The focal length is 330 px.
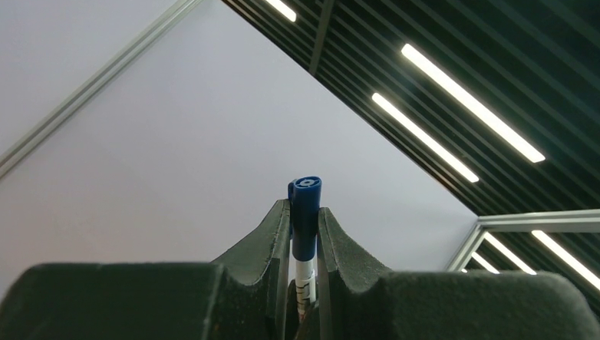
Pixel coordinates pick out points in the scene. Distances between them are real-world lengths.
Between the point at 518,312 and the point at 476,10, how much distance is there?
70.85 inches

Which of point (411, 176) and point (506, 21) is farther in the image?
point (506, 21)

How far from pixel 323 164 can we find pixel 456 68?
1.341 meters

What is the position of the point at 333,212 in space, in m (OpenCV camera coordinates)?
(0.086, 0.109, 0.855)

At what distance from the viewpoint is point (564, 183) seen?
1847 millimetres

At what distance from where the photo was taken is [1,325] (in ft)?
0.103

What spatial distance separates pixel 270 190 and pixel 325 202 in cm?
14.5

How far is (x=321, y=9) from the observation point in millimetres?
2232

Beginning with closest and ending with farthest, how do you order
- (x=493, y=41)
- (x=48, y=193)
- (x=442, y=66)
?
(x=48, y=193) < (x=493, y=41) < (x=442, y=66)

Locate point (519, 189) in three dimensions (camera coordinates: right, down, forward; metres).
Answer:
(1.454, 0.127, 2.156)

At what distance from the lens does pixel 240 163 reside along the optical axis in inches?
33.85

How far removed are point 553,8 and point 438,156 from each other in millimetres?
1376

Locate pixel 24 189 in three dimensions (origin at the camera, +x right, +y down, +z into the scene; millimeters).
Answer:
(-671, 47, 806)

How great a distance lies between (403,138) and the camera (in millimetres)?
2650

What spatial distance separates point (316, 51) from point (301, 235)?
2615mm

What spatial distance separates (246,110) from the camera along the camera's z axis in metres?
0.885

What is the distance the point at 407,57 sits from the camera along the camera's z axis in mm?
1966

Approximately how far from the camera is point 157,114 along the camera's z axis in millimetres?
866

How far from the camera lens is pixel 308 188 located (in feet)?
0.431

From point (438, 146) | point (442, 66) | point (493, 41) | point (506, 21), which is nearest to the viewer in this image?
point (506, 21)

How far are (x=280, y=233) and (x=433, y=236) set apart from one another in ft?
2.802

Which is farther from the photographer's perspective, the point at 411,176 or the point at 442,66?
the point at 442,66

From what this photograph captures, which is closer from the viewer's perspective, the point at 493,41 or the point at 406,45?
the point at 493,41
